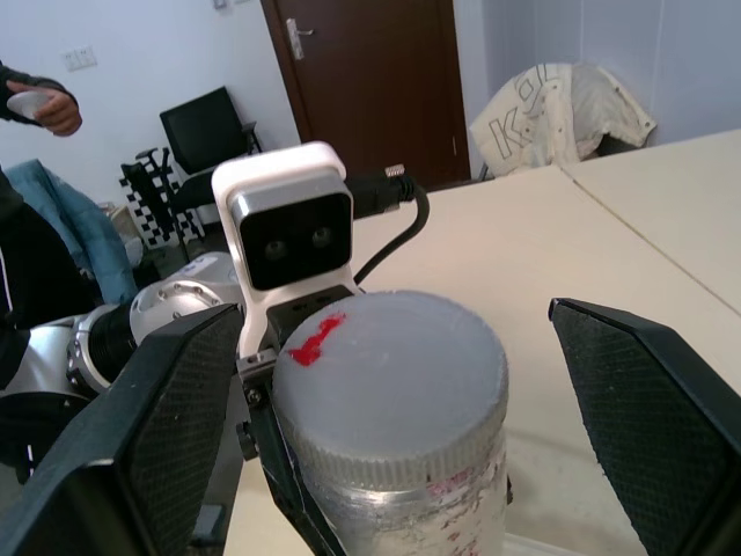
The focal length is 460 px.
the pale grey ribbed lid, width
I need it in centimeters. Return JSON. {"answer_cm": 5}
How far does the pale grey ribbed lid lie from the point of view of this shot in centimeters? Return JSON. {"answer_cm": 9}
